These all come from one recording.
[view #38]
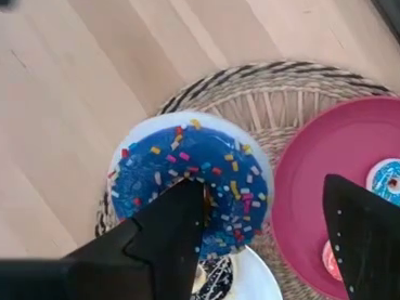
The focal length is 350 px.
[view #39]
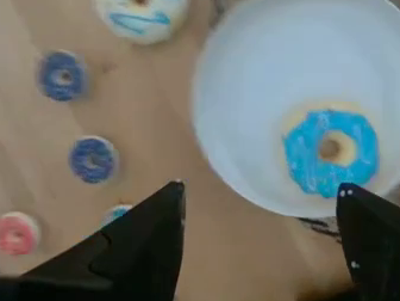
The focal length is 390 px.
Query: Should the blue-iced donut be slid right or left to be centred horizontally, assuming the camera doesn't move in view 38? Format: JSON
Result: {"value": "left"}
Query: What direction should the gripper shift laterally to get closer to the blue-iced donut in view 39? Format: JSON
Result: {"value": "right"}
